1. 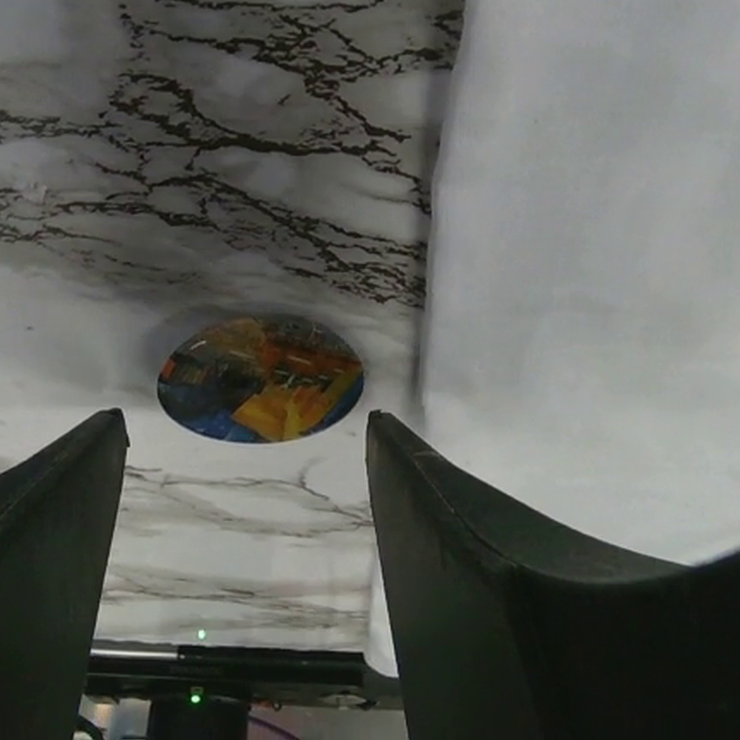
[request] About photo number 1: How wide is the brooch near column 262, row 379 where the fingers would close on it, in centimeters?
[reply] 4.3 centimeters
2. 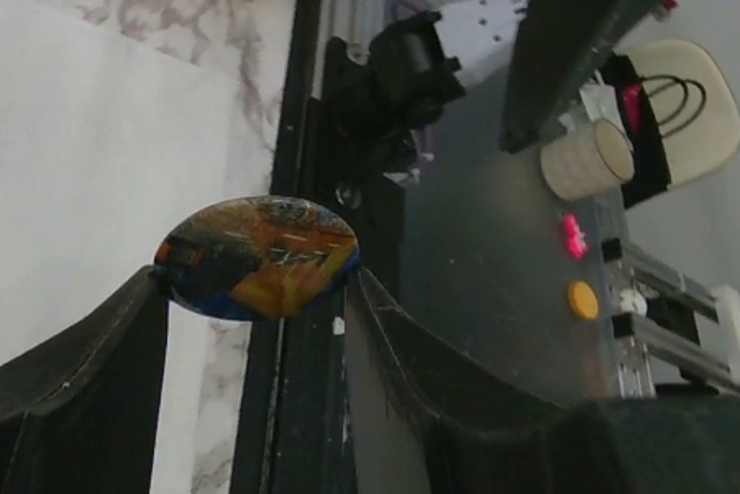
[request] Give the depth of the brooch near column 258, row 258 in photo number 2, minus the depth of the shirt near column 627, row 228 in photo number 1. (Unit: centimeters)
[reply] 2.5 centimeters
